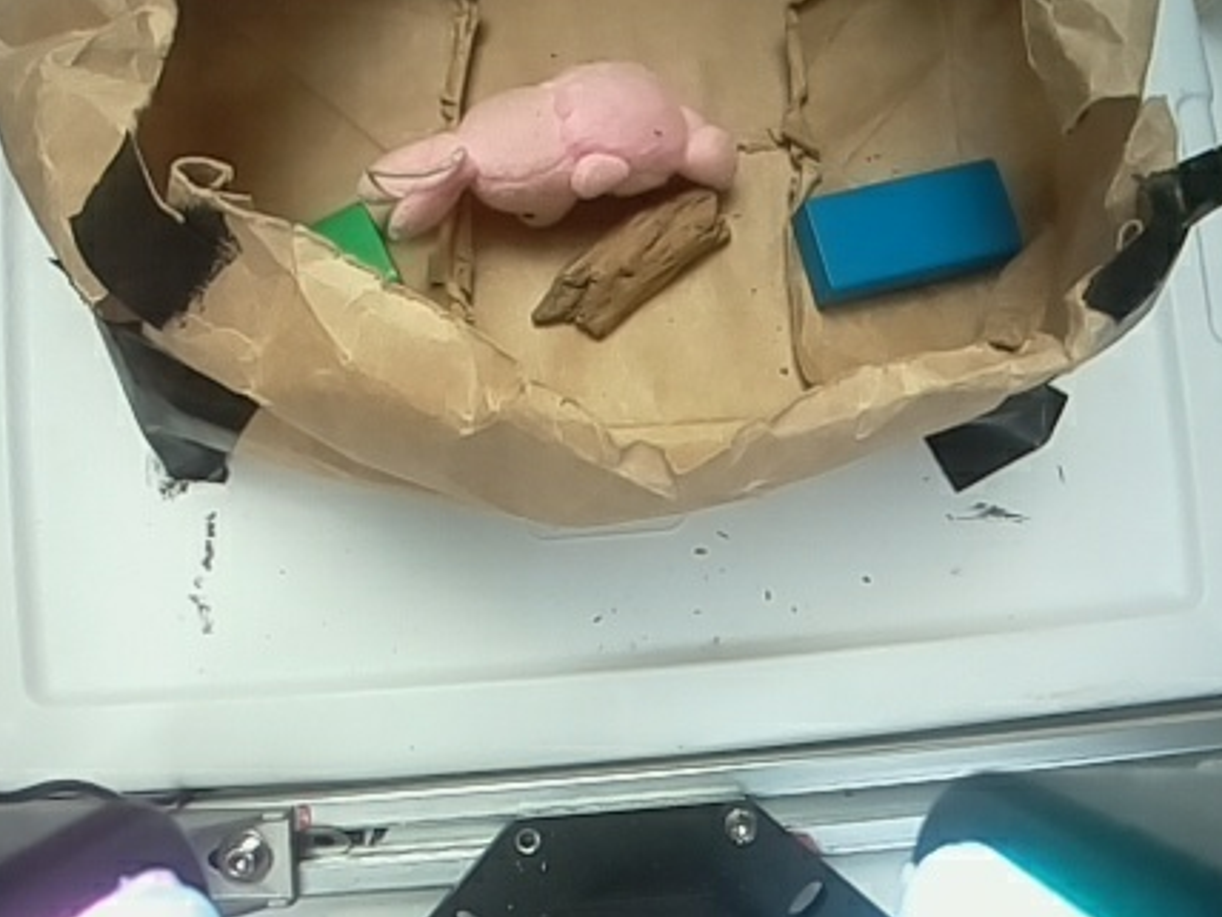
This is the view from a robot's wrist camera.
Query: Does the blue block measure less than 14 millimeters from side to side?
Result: Nope
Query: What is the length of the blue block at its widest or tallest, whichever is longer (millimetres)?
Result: 64 millimeters
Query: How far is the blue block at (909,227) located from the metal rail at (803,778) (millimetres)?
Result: 163 millimeters
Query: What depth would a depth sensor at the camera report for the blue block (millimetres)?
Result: 270 millimeters
